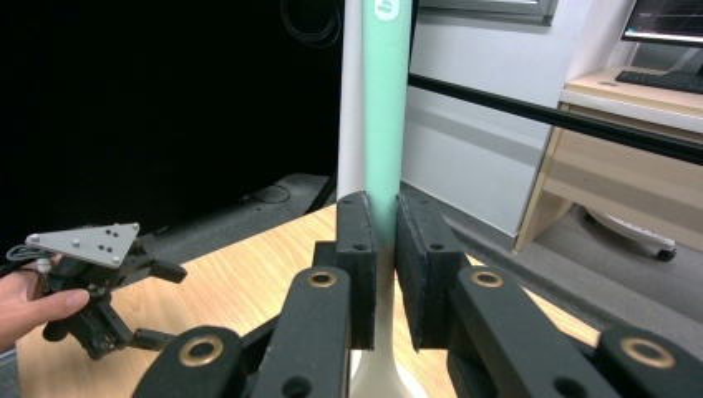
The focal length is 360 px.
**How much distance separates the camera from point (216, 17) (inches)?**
51.9 in

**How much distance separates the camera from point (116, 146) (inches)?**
50.8 in

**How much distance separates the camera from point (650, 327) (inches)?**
48.6 in

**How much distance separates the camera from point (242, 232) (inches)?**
65.2 in

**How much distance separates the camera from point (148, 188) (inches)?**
56.4 in

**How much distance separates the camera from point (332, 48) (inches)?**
67.7 in

